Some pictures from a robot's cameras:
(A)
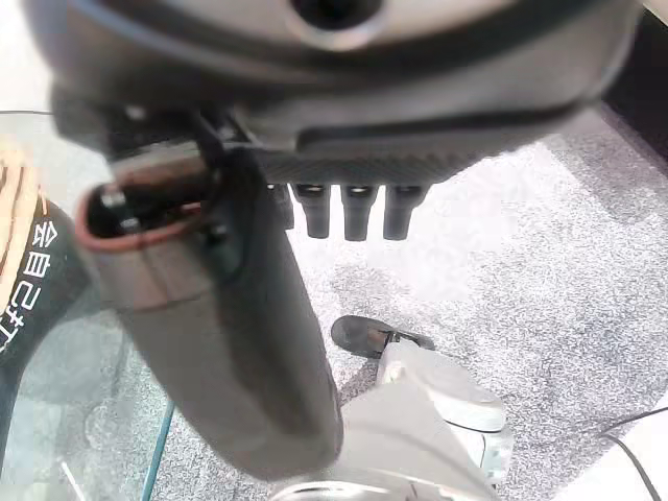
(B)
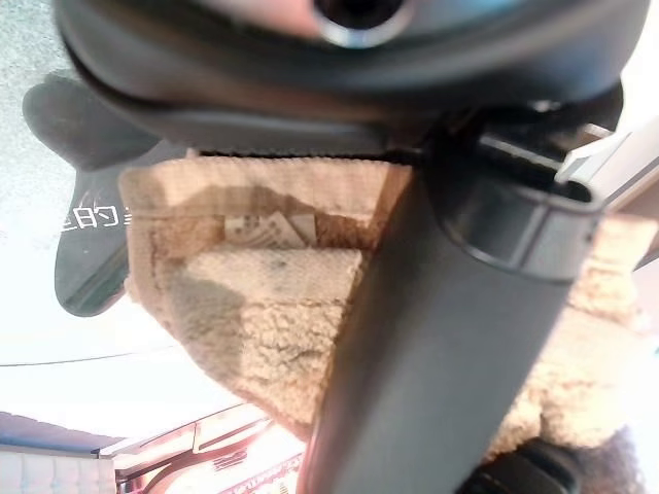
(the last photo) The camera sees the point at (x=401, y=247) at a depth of 62 mm.
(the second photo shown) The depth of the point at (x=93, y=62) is 52 mm.
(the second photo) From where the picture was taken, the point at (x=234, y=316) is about 75 mm away.
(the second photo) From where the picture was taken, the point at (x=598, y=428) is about 84 mm away.
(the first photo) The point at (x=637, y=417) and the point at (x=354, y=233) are 578 mm apart.
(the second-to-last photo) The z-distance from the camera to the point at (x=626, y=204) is 583 mm.
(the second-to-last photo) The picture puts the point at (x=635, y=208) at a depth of 577 mm.
